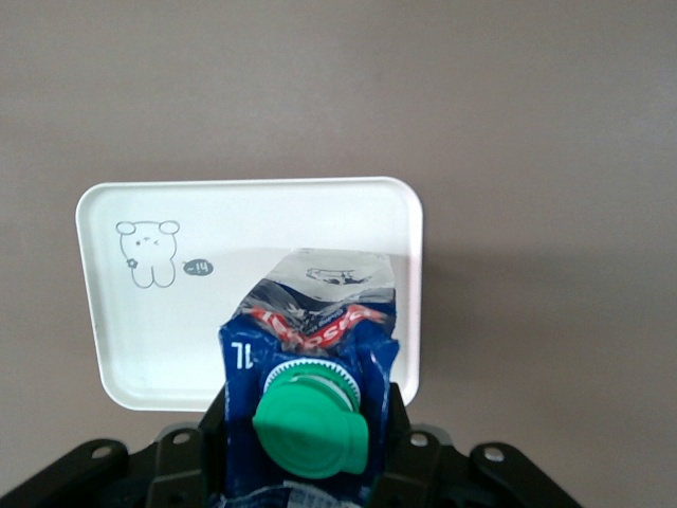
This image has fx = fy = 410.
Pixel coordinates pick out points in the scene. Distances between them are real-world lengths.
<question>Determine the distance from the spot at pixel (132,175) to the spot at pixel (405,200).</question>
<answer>About 9.6 inches.</answer>
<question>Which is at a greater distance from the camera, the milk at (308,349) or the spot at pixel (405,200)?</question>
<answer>the spot at pixel (405,200)</answer>
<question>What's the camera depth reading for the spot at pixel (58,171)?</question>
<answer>14.5 inches.</answer>
